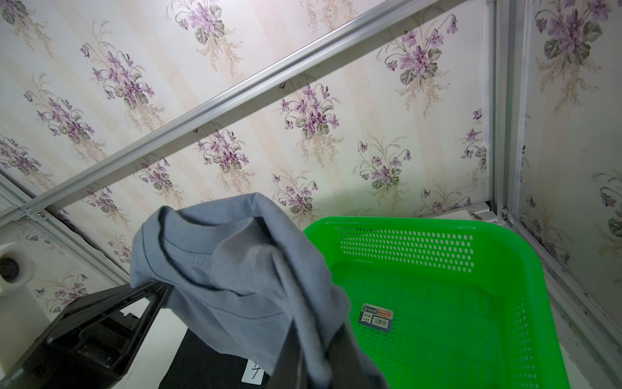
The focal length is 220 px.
Prompt: Guess how far pixel (x=410, y=49) is from the lens.
Response: 37.5 centimeters.

Prompt: Need to know how much deeper pixel (x=136, y=195) is than pixel (x=133, y=353).
Response: 42.5 centimeters.

Prompt: Pixel (x=510, y=48) vs pixel (x=97, y=30): is the first one nearer the camera? Answer yes or no.
Response: Yes.

Prompt: Let me know the depth of pixel (x=331, y=81).
Response: 41.7 centimeters.

Prompt: How far does pixel (x=456, y=267) lie from the point of view of this shot?
Response: 37.0 centimeters.

